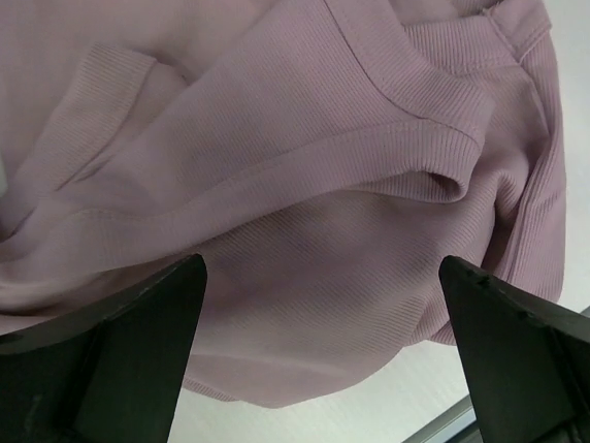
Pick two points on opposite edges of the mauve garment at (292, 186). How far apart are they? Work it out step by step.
Actual size ≈ 25.7 cm
Edges: (8, 186), (564, 186)
Size in pixels = 564 - 8 = 556 px
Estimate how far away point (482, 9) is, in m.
0.179
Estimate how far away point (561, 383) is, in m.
0.077
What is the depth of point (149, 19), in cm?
18.9
